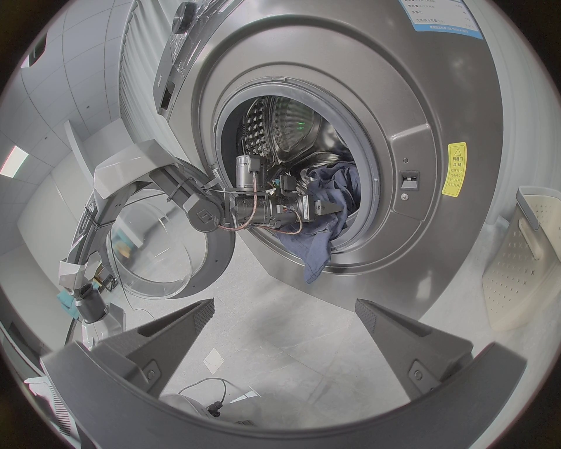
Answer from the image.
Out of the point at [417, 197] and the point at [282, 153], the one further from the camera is the point at [282, 153].
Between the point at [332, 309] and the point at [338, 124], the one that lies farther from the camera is the point at [332, 309].
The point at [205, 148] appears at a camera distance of 30.5 cm.
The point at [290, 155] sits 54.6 cm from the camera.
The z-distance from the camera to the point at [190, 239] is 36.4 cm.
